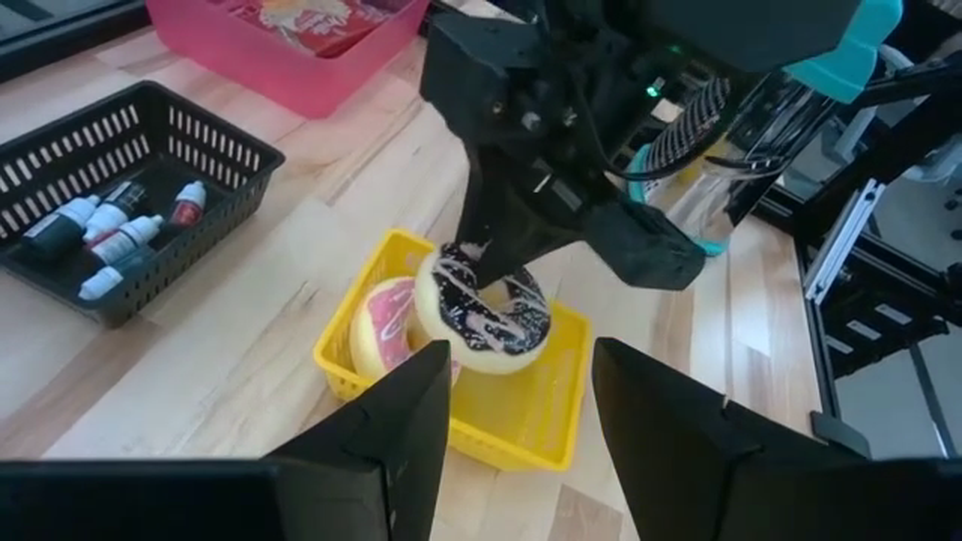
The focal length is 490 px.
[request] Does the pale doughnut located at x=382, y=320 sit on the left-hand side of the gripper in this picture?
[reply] Yes
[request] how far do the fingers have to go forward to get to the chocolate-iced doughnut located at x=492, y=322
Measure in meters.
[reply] 0.136 meters
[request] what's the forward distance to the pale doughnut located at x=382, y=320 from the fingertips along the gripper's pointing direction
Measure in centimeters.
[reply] 15.8 centimeters
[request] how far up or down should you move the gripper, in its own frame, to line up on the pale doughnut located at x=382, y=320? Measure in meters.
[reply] Down by 0.065 meters
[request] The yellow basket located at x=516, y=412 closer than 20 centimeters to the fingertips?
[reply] No
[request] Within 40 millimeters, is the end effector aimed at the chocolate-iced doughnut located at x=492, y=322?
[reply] No
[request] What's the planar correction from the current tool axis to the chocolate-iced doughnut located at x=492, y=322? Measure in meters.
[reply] Left by 0.007 meters; down by 0.055 meters
